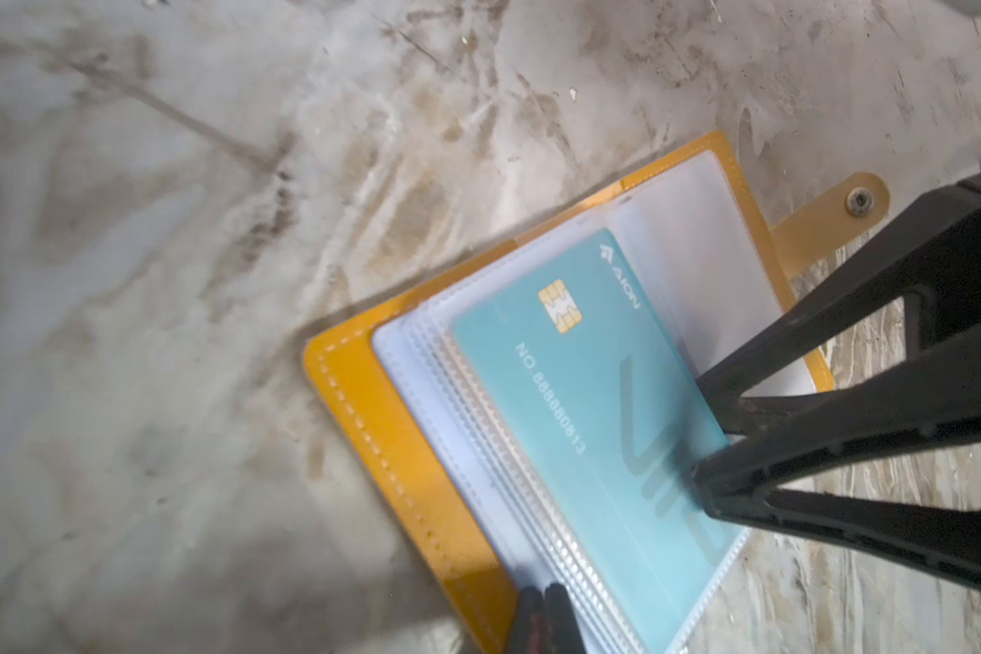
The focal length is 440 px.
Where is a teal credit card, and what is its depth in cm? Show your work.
Position in the image: (573, 358)
Edge pixels: (526, 274), (709, 583)
Span in the image = √((709 − 526)² + (583 − 274)²) = 359 px
True span ≈ 8.6 cm
Depth = focal length × true span / span in the image = 440 × 8.6 / 359 = 10.5 cm
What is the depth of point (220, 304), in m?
0.083
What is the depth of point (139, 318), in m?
0.077
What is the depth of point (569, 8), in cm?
14.7
